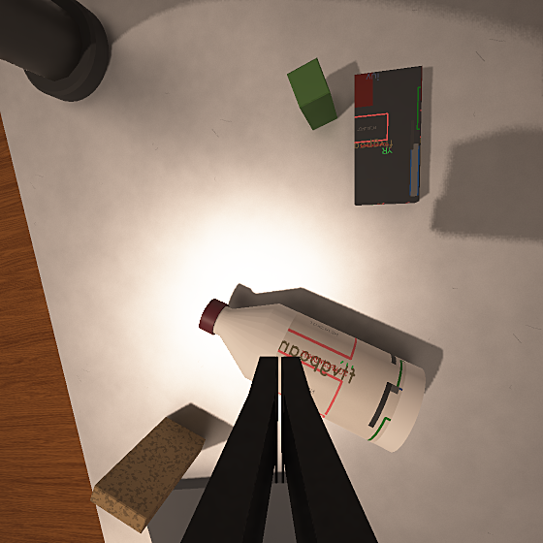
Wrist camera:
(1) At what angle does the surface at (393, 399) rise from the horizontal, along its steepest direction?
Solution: approximately 27°
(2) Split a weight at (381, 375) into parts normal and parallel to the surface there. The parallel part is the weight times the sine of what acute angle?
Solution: approximately 48°
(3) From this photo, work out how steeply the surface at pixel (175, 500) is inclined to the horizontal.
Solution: approximately 0°
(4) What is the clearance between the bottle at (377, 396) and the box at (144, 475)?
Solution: approximately 0.111 m
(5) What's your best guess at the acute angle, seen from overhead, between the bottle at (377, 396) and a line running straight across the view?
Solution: approximately 22°
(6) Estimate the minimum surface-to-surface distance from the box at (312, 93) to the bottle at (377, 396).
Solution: approximately 0.148 m
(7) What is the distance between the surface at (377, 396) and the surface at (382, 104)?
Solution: approximately 0.214 m
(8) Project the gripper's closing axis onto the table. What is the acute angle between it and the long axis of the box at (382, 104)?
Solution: approximately 88°
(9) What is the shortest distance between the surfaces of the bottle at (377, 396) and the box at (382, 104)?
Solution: approximately 0.099 m
